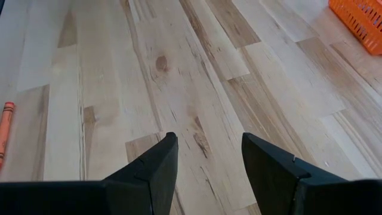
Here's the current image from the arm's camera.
Determine how far the end effector tips are from the crayon at pixel (6, 134).
1: 257 mm
2: 452 mm
3: 146 mm
4: 796 mm
=> 1
